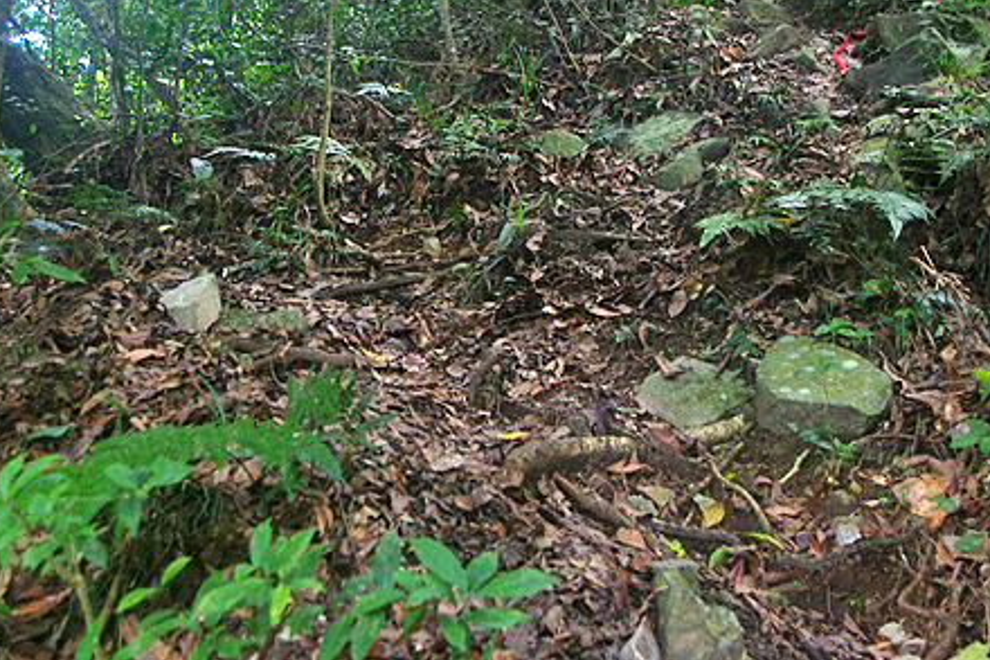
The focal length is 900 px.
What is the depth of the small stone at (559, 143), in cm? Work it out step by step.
Opposite edges: (532, 139), (586, 148)
True size ~ 34.1 cm
Size in the image = sqrt((586 - 532)**2 + (148 - 139)**2) = 55 px
Distance from the camera = focal length * true size / size in the image = 900 * 34.1 / 55 = 558.0 cm
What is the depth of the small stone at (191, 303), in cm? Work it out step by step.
Opposite edges: (166, 310), (218, 283)
True size ~ 25.4 cm
Size in the image = sqrt((218 - 166)**2 + (310 - 283)**2) = 59 px
Distance from the camera = focal length * true size / size in the image = 900 * 25.4 / 59 = 387.5 cm
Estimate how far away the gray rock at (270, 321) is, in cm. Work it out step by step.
Opposite edges: (219, 321), (310, 323)
True size ~ 40.5 cm
Size in the image = sqrt((310 - 219)**2 + (323 - 321)**2) = 91 px
Distance from the camera = focal length * true size / size in the image = 900 * 40.5 / 91 = 400.5 cm
